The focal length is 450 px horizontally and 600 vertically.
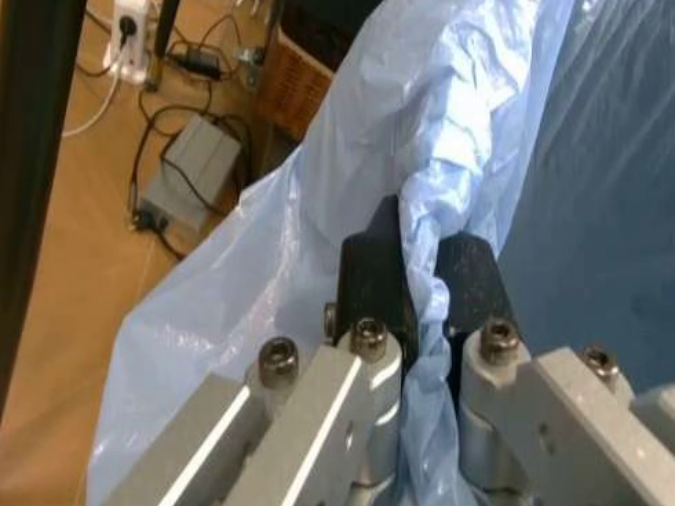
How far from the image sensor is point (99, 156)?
965 mm

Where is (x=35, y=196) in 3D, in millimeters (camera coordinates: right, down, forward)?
(-243, -35, 371)

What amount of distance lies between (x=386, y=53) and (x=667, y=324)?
184 mm

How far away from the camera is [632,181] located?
0.18 m

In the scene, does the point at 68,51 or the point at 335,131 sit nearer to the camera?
the point at 335,131

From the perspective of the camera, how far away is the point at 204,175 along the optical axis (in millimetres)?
998

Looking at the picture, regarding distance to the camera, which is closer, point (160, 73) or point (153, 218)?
point (153, 218)

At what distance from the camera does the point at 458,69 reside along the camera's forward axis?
0.10 meters

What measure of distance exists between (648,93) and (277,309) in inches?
5.97

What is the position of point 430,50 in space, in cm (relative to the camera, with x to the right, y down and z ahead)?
(2.2, -3.6, 10.2)

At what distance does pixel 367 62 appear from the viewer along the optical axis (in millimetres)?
114

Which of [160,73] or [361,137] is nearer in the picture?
[361,137]

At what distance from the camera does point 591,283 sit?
21.0 centimetres

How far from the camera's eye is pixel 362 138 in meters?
0.12

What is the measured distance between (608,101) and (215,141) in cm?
98.9

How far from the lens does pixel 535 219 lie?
0.20 m

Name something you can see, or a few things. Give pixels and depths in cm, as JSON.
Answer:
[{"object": "blue bag", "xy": [485, 97], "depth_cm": 10.0}, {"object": "black bench leg", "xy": [30, 138], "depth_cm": 33.9}]

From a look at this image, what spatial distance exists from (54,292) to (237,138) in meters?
0.49
